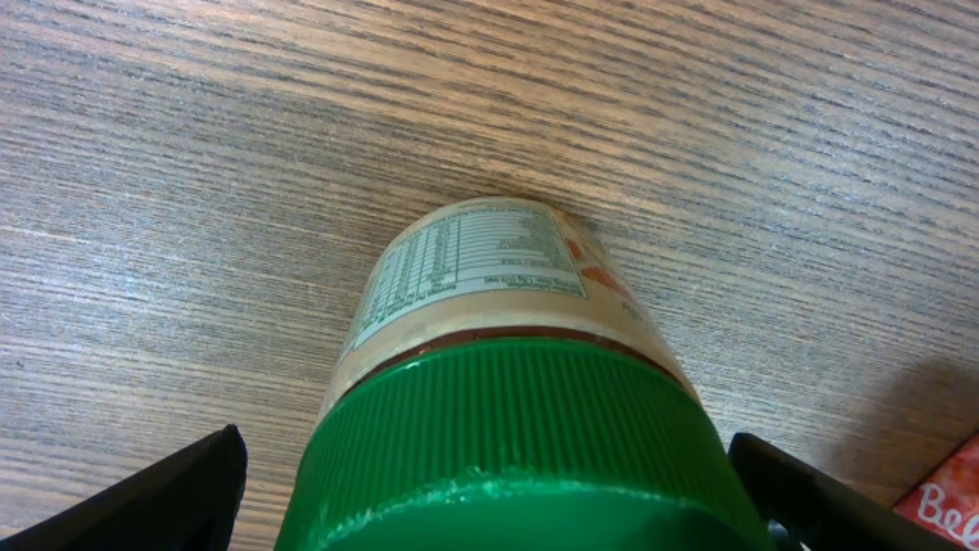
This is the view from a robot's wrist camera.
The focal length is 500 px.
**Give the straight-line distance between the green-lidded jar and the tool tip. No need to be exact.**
46 mm

